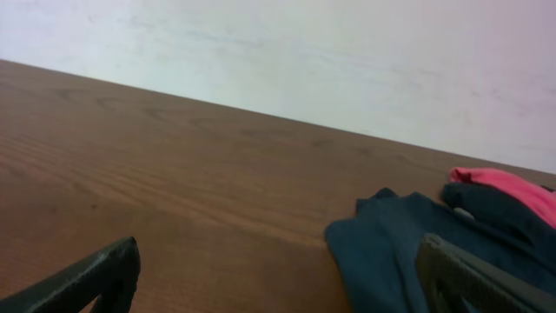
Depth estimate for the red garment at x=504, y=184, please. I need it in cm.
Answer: 37.6
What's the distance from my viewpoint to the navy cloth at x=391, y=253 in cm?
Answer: 26.6
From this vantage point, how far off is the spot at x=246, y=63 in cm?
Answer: 56.4
